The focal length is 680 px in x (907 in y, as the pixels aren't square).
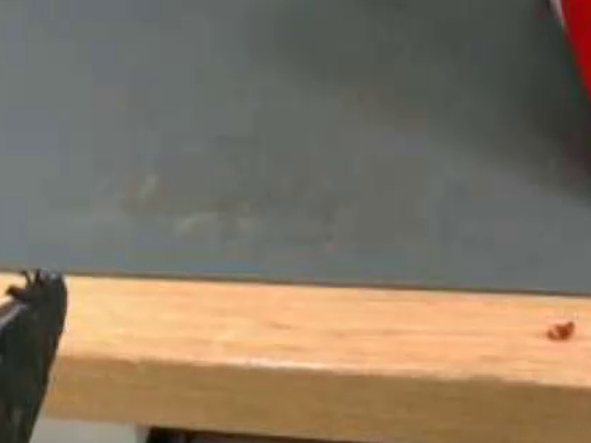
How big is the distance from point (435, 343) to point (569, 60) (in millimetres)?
204

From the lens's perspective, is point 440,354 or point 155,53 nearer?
point 440,354

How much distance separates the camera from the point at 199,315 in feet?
0.803

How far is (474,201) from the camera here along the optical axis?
0.928 feet

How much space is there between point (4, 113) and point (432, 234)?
237mm

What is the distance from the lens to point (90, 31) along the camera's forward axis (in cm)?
46.1

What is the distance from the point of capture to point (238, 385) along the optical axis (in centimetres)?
23.6

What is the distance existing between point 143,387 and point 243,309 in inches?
1.65

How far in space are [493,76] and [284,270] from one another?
17.2cm

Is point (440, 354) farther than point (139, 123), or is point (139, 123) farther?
point (139, 123)

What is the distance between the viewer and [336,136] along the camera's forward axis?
329 mm

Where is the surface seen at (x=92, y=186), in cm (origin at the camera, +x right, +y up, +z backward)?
(-9.1, 1.1, -30.8)

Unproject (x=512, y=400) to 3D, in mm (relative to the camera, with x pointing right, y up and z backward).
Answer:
(72, -45, -223)

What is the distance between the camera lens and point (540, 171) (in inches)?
11.66

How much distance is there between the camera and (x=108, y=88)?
0.386 metres

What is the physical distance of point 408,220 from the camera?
0.276 meters

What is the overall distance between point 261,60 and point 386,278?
0.179m

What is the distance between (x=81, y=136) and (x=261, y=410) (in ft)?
0.534

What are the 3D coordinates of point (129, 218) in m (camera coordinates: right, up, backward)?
(-0.070, 0.000, -0.288)

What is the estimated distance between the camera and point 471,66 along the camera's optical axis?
0.380 meters
